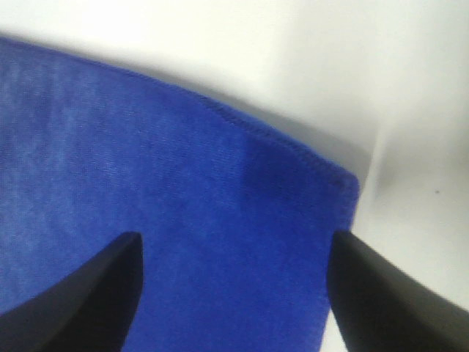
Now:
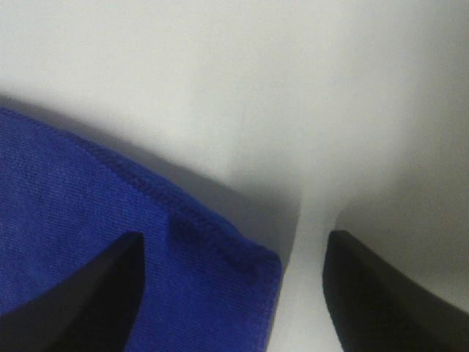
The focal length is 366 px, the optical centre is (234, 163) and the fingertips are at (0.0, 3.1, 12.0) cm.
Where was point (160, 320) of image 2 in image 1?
[248, 241]
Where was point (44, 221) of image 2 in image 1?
[153, 163]
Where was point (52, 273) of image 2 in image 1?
[159, 205]
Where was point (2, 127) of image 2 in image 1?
[116, 87]
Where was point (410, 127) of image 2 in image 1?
out of view
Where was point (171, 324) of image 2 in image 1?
[259, 243]
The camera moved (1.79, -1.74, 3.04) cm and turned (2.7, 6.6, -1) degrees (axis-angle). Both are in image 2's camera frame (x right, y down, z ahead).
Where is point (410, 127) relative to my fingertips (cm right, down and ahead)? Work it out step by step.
Same point in image 1: out of view, so can't triangulate
Depth by eye: about 12.3 cm
Right of the camera = (x - centre x) * depth / focal length = (410 - 234) * 12.3 / 366 = 5.9 cm
Down from the camera = (y - centre y) * depth / focal length = (127 - 163) * 12.3 / 366 = -1.2 cm
From the fingertips = (right, down, depth) - fingertips = (5.9, -1.2, 12.3) - (0.0, 3.1, 12.0) = (5.9, -4.3, 0.3) cm
Would the fingertips close on that exact spot? no
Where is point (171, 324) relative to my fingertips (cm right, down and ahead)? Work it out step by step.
Same point in image 1: (259, 243)
Lens distortion: small
With the camera's turn undone = (259, 243) rotated by (-2.7, -6.6, 1) degrees = (215, 261)
Shift in y = 261 - 324 = -63 px
Pixels from centre = 261 - 163 = 98 px
Depth = (focal length * move down - pixels from centre * move ahead) / shift = (366 * (-1.74) - 98 * 3.04) / (-63) = (-636.84 - 297.92) / (-63) = -934.76 / (-63) = 14.8 cm
Right of the camera = (x - centre x) * depth / focal length = (171 - 234) * 14.8 / 366 = -2.5 cm
Down from the camera = (y - centre y) * depth / focal length = (324 - 163) * 14.8 / 366 = 6.5 cm
From the fingertips = (right, down, depth) - fingertips = (-2.5, 6.5, 14.8) - (0.0, 3.1, 12.0) = (-2.5, 3.4, 2.8) cm
Would the fingertips close on that exact spot? no
